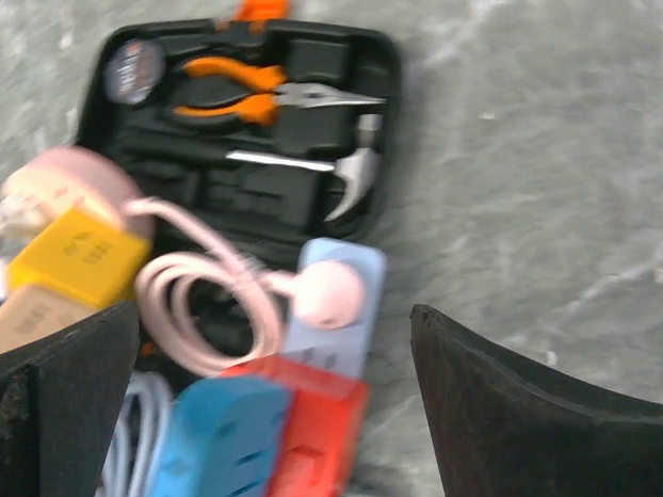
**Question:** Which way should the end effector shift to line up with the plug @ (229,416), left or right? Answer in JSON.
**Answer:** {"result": "left"}

